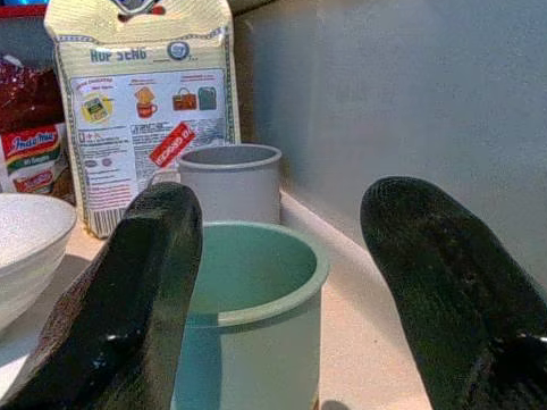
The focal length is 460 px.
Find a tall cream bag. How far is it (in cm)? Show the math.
Pixel: (145, 74)
Edges: (65, 107), (234, 77)
Apparent size = √((234 − 65)² + (107 − 77)²) = 172 px
Real size ≈ 14.6 cm
Depth = focal length × real size / apparent size = 460 × 14.6 / 172 = 39.0 cm
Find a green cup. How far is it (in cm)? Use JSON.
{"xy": [246, 383], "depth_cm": 14.3}
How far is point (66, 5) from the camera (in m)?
0.39
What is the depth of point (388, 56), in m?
0.23
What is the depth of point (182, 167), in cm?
36.3
